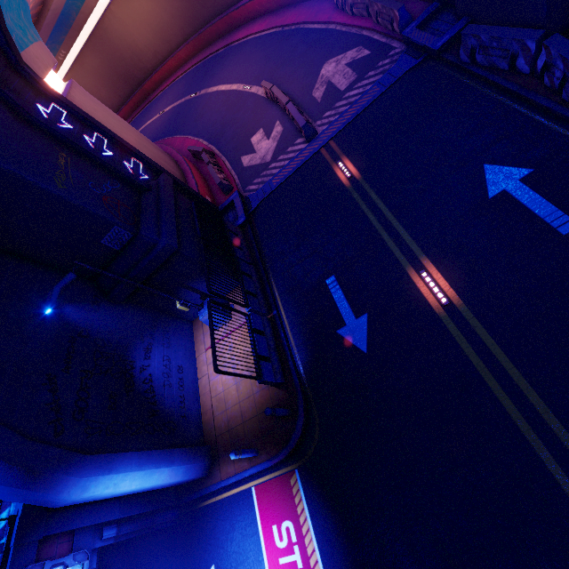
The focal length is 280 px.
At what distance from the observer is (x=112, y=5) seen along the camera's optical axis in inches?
1148

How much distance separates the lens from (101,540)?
27.7 ft

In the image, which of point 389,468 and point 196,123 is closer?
point 389,468

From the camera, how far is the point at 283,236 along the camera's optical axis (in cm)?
1230

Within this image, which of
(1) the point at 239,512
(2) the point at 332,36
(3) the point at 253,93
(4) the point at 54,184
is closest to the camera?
(4) the point at 54,184

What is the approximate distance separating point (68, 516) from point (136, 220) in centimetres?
901

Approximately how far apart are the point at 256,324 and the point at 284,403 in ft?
8.93

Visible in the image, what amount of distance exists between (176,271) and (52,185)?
4436 mm

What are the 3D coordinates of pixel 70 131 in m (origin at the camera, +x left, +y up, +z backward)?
(7.46, 5.35, -9.92)

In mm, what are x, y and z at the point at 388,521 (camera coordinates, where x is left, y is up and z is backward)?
(-2412, -5517, -6625)

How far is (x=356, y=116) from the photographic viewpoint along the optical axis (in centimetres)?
1219

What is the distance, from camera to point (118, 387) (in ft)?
30.6

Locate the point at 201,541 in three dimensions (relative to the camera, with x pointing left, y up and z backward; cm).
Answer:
(275, -850, -940)

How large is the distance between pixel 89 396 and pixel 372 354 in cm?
847

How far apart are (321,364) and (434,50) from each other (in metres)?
11.9

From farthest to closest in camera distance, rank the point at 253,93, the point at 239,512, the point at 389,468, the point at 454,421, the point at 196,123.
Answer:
the point at 196,123, the point at 253,93, the point at 239,512, the point at 389,468, the point at 454,421

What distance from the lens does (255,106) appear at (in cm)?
1836

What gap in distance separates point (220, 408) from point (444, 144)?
12044 mm

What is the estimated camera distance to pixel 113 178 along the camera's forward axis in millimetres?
10367

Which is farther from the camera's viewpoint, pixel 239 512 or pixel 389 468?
pixel 239 512

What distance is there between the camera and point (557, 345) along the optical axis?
596 centimetres

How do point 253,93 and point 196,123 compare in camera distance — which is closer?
point 253,93

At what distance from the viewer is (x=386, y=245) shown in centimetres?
918
